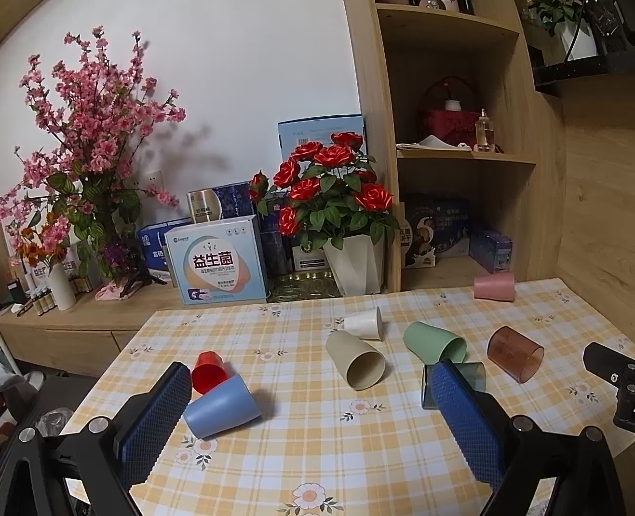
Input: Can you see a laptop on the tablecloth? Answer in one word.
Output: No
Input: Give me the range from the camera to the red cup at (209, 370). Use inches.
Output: Roughly 17.8 inches from the viewpoint.
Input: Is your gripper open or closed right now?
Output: It is open.
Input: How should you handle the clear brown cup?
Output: Grip it gently around its sides, since it is lying down and could roll or crack.
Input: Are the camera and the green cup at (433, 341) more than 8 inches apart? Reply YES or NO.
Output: YES
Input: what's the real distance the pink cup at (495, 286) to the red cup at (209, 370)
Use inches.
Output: approx 25.7 inches
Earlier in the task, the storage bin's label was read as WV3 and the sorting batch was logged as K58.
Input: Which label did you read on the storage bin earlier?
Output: The storage bin's label was WV3.
